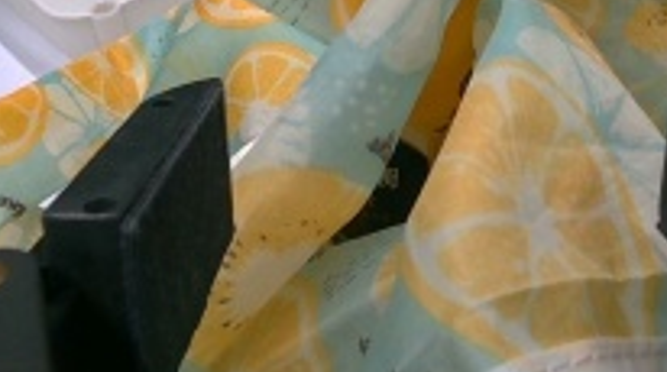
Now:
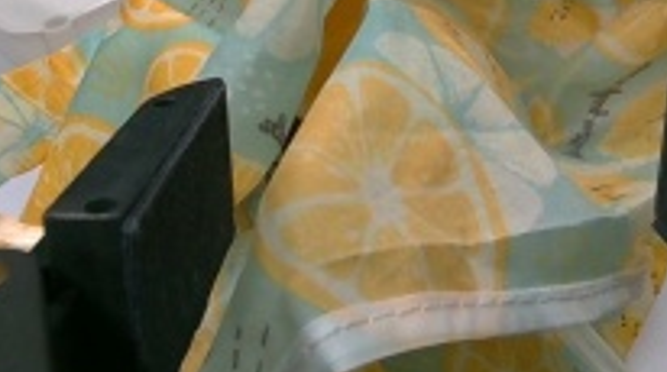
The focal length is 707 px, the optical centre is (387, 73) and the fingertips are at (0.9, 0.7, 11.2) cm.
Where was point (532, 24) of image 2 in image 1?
[628, 29]
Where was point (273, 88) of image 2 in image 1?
[385, 104]
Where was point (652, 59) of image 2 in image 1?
out of view
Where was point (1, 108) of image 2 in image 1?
[62, 103]
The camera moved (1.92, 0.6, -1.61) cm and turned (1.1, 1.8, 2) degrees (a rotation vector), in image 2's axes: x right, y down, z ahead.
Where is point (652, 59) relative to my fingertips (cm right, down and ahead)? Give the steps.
Match in image 1: out of view, so can't triangulate
Estimated depth ≈ 19.3 cm
Right of the camera = (x - centre x) × depth / focal length = (652 - 387) × 19.3 / 707 = 7.2 cm
Down from the camera = (y - centre y) × depth / focal length = (59 - 73) × 19.3 / 707 = -0.4 cm
From the fingertips = (right, down, depth) - fingertips = (7.2, -0.4, 19.3) - (0.9, 0.7, 11.2) = (6.3, -1.1, 8.1) cm
If I closed now, would that point be between the fingertips? no
